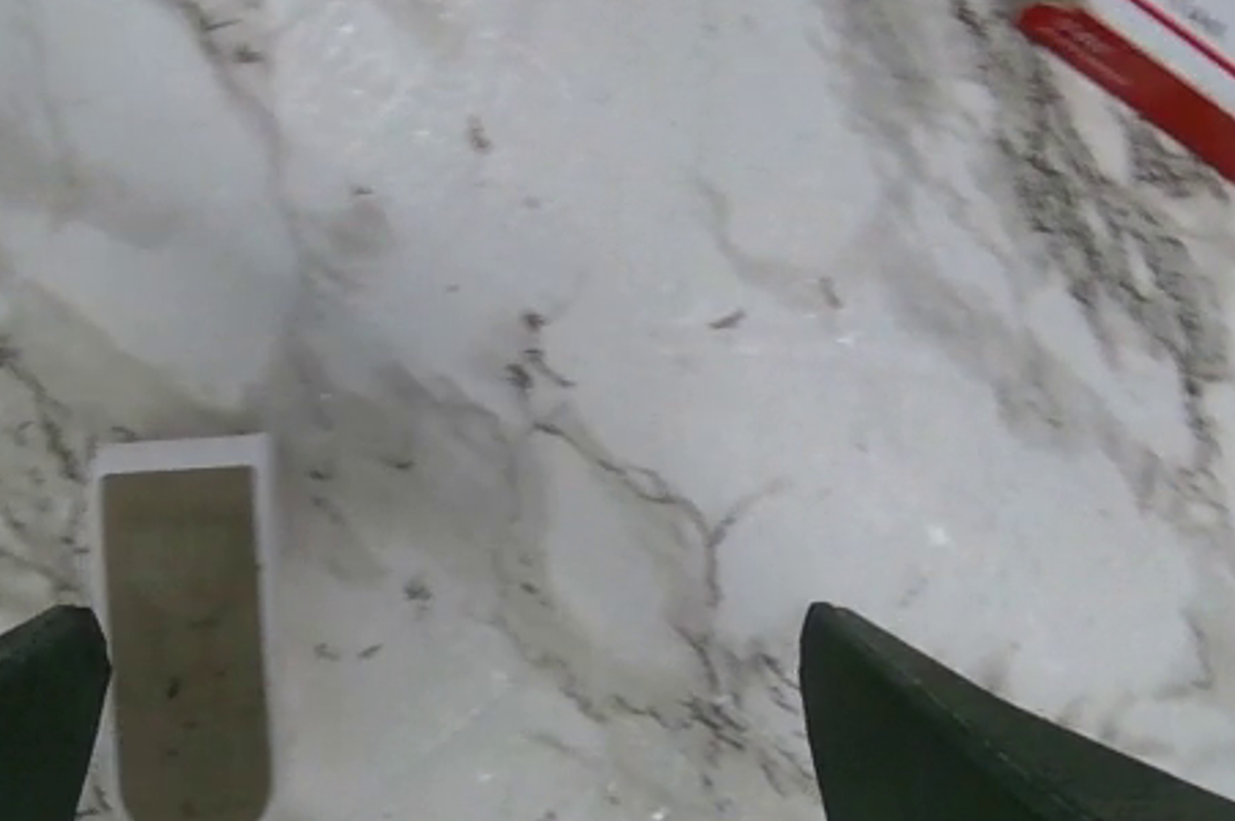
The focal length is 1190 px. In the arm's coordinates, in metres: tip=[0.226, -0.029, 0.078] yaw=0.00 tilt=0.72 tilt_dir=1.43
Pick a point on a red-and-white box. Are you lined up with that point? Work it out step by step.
Red-and-white box: pixel (1217, 1)
Where the gripper would land if it went straight down: (416, 525)
Offset right in the image ≈ 0.135 m
Offset up in the image ≈ 0.091 m
Image right, in the arm's axes = (cos(yaw), sin(yaw)) = (cos(0.00), sin(0.00)) = (1.000, 0.000)
Image up, in the arm's axes = (-sin(yaw), cos(yaw)) = (0.000, 1.000)
Move = offset right × image right + offset up × image up = 0.135 × (1.000, 0.000) + 0.091 × (0.000, 1.000) = (0.135, 0.091) m
Goal = tip + move = (0.226, -0.029) + (0.135, 0.091) = (0.361, 0.062) m
Length of the move = √(0.135² + 0.091²) = 0.163 m
Lined up (within 0.02 m)? 0.163 ≥ 0.02, so no
